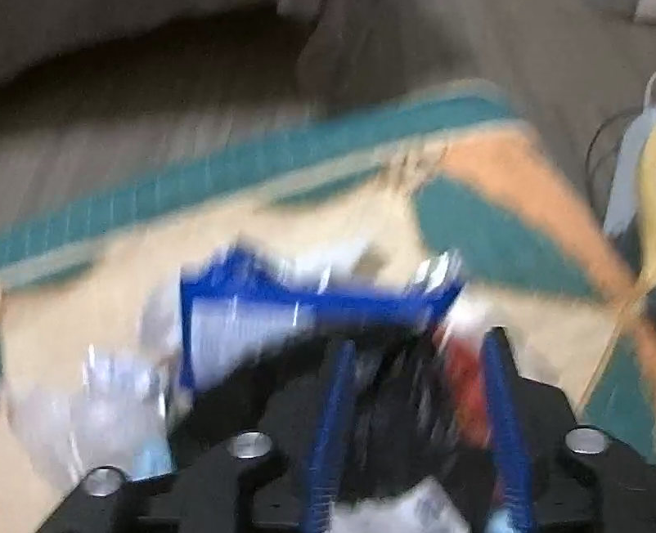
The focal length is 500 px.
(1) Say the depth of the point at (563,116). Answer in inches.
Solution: 26.6 in
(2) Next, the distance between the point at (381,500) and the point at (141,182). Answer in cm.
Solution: 27.3 cm
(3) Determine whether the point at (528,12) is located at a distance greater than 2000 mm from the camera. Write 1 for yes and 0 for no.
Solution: 0
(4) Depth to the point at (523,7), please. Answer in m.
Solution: 0.861 m
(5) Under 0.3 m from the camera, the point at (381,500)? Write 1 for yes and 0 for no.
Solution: 1
